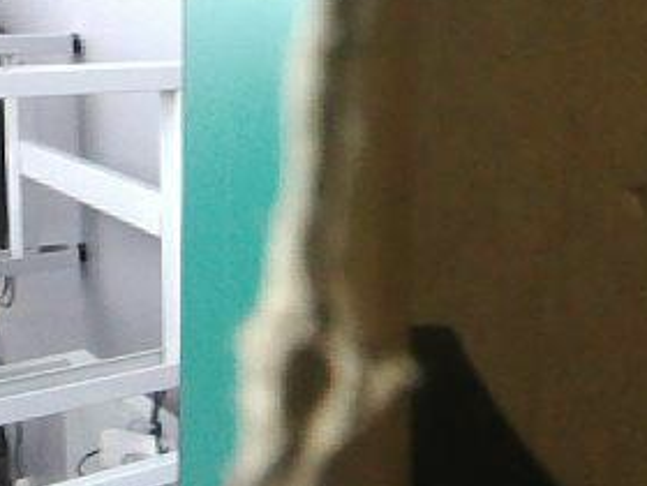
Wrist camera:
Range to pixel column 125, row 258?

About 9.8 feet from the camera.

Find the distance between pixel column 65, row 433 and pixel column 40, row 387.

Just about 3.0 feet.

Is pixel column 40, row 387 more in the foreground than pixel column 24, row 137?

Yes

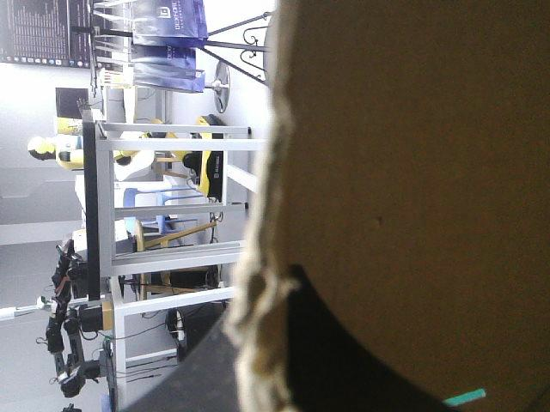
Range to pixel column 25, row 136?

About 15.3 feet from the camera.

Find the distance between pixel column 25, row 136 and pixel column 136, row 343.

Just about 10.5 feet.

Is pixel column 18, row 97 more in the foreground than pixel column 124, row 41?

No

